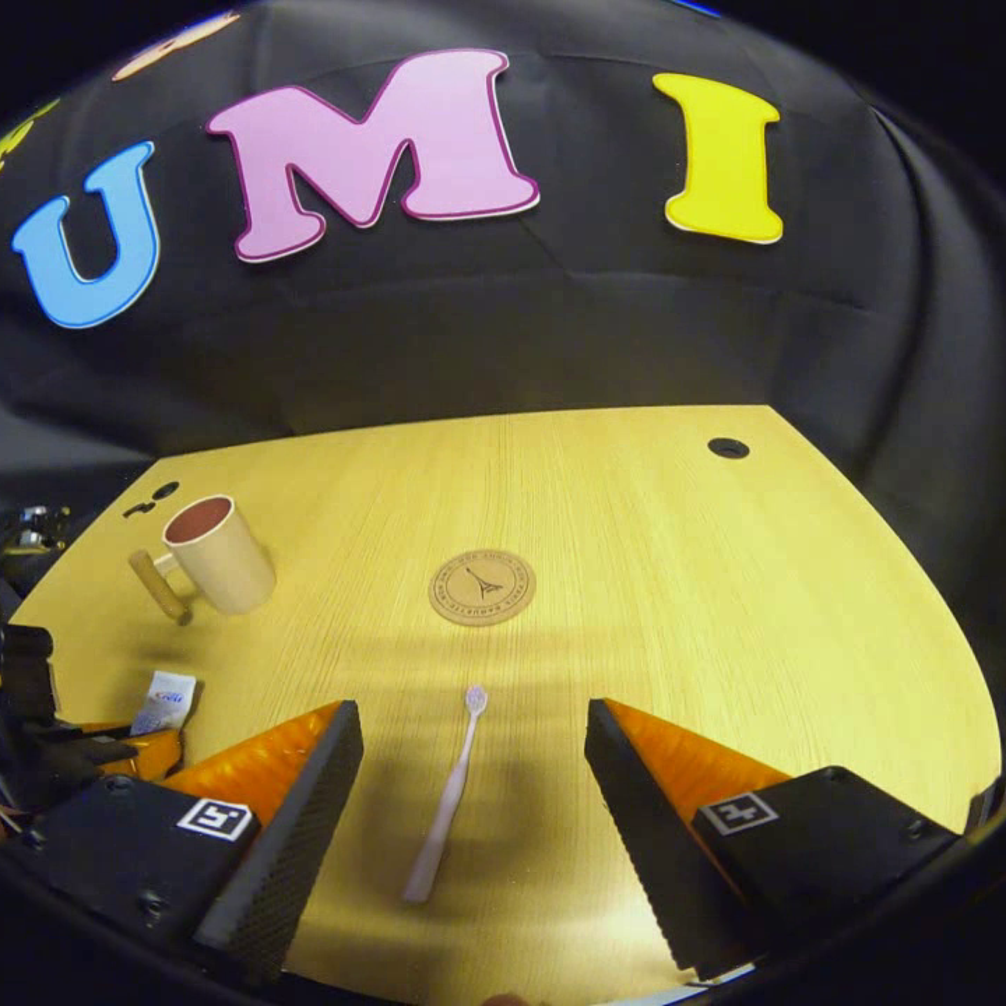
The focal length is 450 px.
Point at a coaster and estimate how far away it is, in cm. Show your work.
Pixel: (479, 587)
Opposite edges: (429, 588), (533, 588)
Size in the image = 533 - 429 = 104 px
Real size: about 8.8 cm
Distance from the camera = focal length * real size / size in the image = 450 * 8.8 / 104 = 38.1 cm
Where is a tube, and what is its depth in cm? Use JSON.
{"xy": [166, 700], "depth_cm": 29.6}
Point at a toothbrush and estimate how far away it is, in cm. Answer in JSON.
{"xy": [446, 797], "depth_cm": 22.3}
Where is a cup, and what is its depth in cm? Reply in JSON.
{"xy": [221, 555], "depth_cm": 35.9}
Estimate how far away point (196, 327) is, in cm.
50.2
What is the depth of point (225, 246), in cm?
40.8
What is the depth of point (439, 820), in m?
0.21
